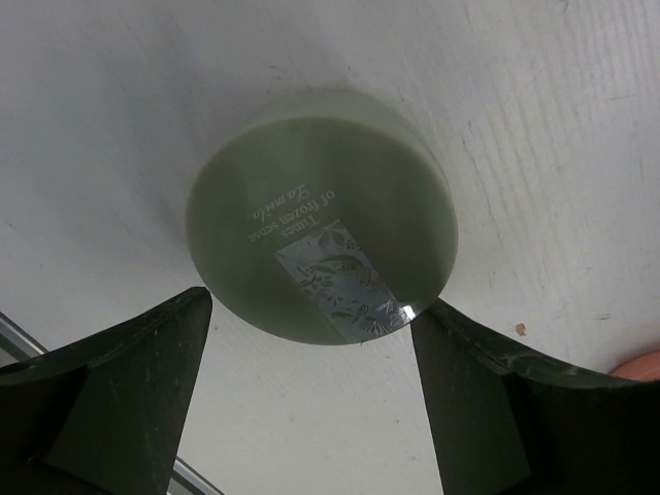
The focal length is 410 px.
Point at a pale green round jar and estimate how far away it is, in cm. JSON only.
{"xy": [321, 211], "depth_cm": 10.2}
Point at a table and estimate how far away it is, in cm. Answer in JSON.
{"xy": [547, 114], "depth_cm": 11.3}
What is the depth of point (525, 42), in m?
0.10
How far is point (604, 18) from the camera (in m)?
0.10
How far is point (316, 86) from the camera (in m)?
0.12
